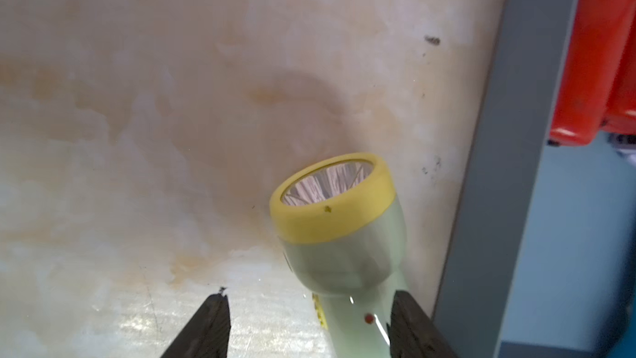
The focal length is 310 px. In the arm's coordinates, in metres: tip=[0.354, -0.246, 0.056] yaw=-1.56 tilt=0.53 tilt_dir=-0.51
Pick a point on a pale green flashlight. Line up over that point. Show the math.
Pale green flashlight: pixel (341, 252)
Spot straight below the gripper: (279, 265)
Offset right in the picture ≈ 0.010 m
Offset up in the picture ≈ 0.019 m
Picture right, in the arm's axes = (cos(yaw), sin(yaw)) = (cos(-1.56), sin(-1.56)) = (0.011, -1.000)
Picture up, in the arm's axes = (-sin(yaw), cos(yaw)) = (1.000, 0.011)
Move = offset right · picture right + offset up · picture up = 0.010 · (0.011, -1.000) + 0.019 · (1.000, 0.011) = (0.019, -0.010) m
Target = tip + move = (0.354, -0.246) + (0.019, -0.010) = (0.373, -0.256) m
Length of the move = √(0.019² + (-0.010)²) = 0.021 m
Lined up before the move (within 0.02 m)? 0.021 ≥ 0.02, so no
